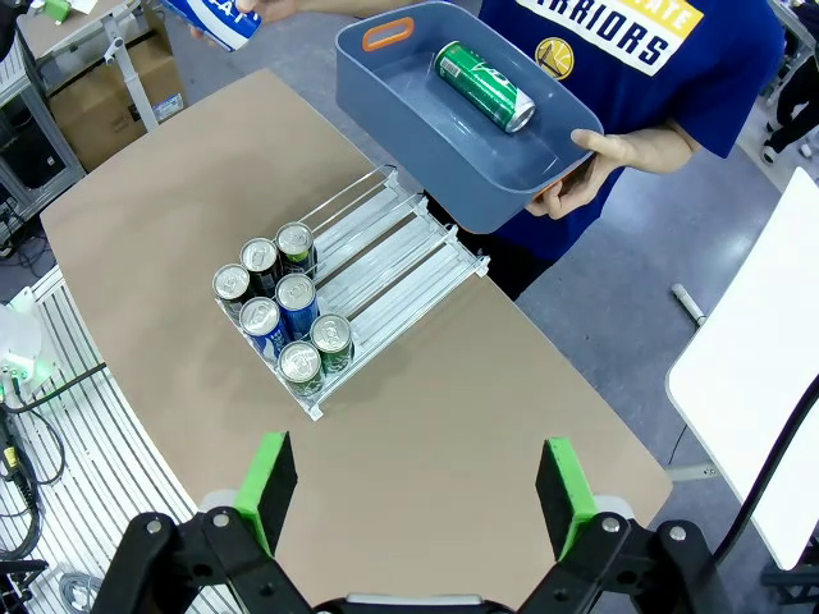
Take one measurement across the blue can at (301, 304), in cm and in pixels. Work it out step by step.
True span ≈ 4.4 cm
Edges: (282, 311), (315, 300)
Span in the image = √((315 − 282)² + (311 − 300)²) = 35 px
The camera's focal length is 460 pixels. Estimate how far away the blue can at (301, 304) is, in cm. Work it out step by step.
Depth = focal length × true span ÷ span in the image = 460 × 4.4 ÷ 35 = 57.8 cm
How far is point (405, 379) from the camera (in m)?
0.695
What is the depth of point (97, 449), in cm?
70.9
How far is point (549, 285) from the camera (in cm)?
182.9
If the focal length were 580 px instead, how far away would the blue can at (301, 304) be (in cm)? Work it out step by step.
Depth = focal length × true span ÷ span in the image = 580 × 4.4 ÷ 35 = 72.9 cm
